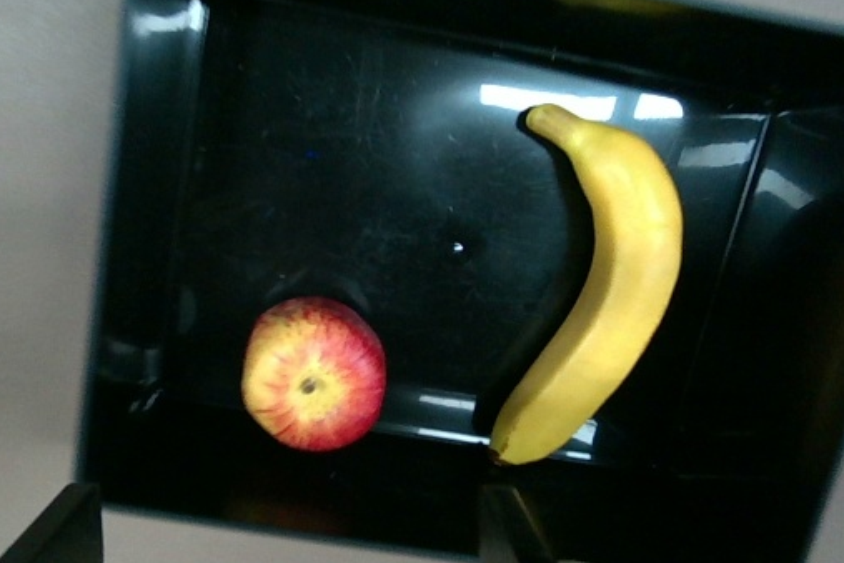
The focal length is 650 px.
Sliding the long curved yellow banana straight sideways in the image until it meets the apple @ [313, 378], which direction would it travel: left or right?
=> left
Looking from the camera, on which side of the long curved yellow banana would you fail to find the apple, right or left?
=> right
